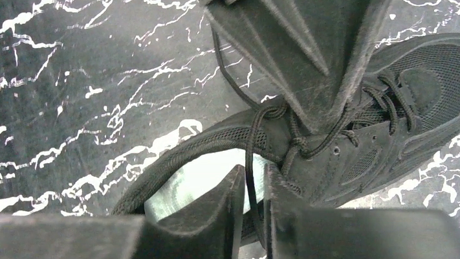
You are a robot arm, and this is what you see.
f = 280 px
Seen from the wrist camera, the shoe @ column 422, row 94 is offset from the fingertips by 10.6 centimetres to the right.
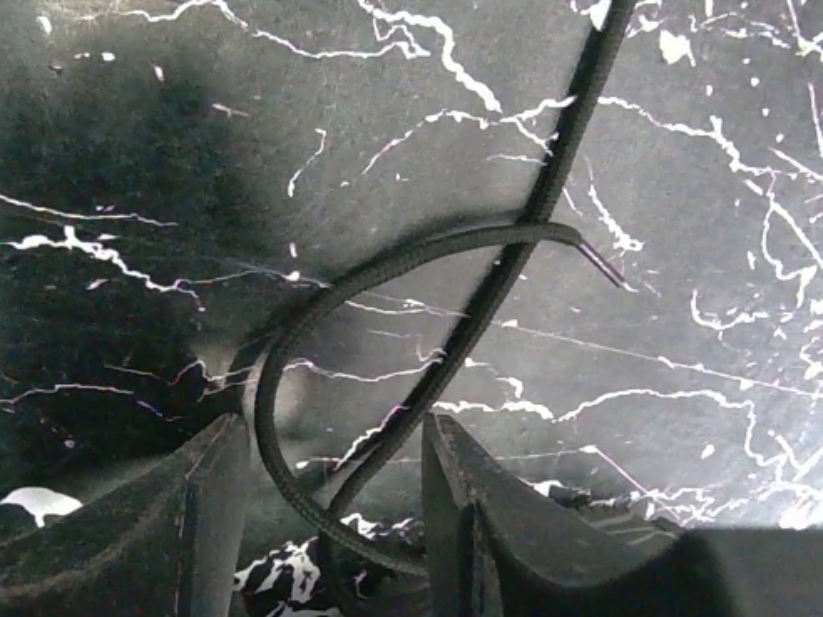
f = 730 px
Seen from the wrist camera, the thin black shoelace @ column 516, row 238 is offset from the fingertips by 4.1 centimetres to the right.
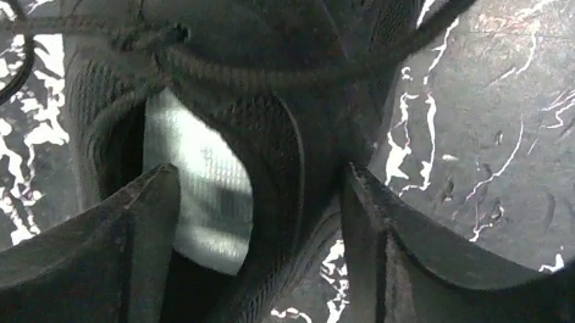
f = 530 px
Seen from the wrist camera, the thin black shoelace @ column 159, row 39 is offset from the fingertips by 1.4 centimetres to the left.
